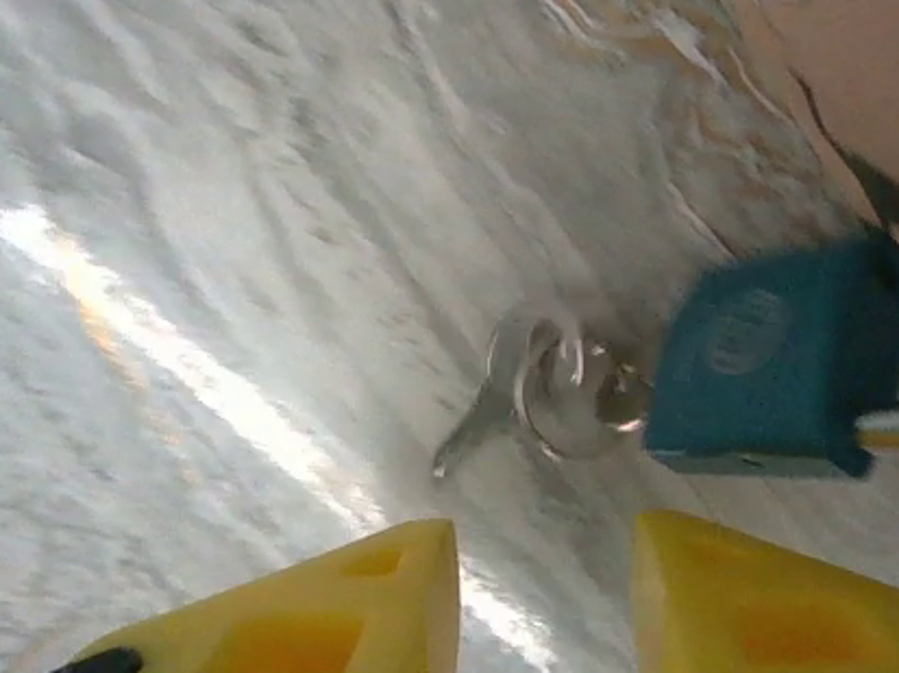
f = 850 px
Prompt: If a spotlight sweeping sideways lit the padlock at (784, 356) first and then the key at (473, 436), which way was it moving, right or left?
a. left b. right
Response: a

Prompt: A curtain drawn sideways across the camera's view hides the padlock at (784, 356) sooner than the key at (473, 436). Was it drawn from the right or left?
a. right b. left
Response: a

